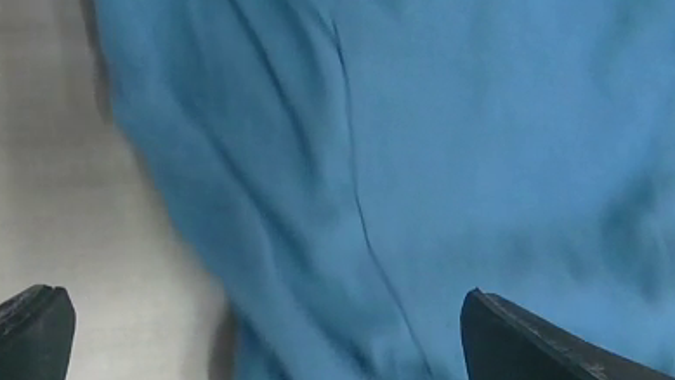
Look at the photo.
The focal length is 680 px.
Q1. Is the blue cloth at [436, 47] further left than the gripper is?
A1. no

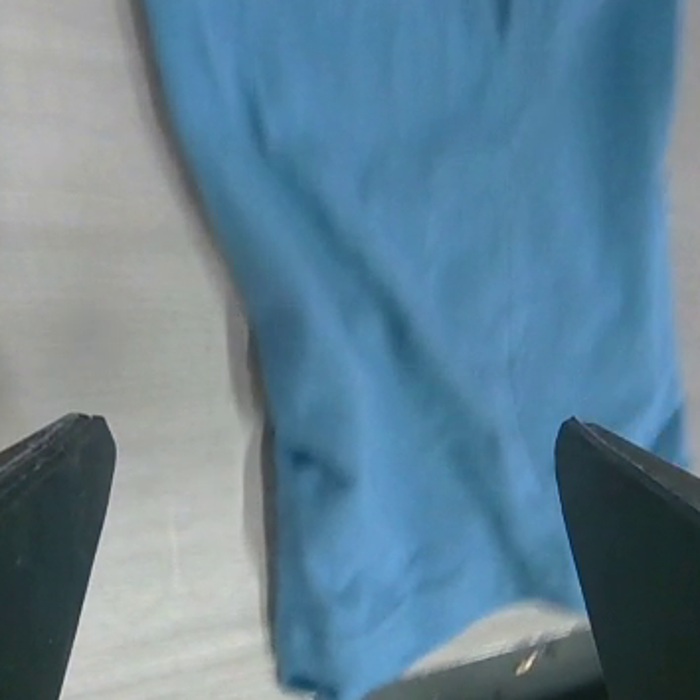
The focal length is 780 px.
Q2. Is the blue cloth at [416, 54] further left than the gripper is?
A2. no

